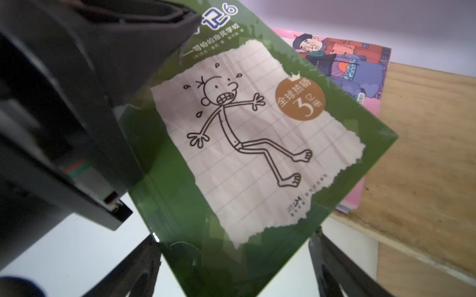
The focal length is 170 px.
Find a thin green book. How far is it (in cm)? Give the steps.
Pixel: (255, 143)
Edge pixels: (151, 231), (300, 54)
Size in the image = √((300 − 151)² + (231 − 54)²) = 231 px
True size ≈ 15.1 cm
Distance from the camera = focal length × true size ÷ size in the image = 170 × 15.1 ÷ 231 = 11.1 cm
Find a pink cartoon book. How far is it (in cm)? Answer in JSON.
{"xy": [352, 63], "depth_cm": 16.2}
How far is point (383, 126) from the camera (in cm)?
11.1
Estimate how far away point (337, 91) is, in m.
0.120
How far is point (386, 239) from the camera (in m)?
0.111
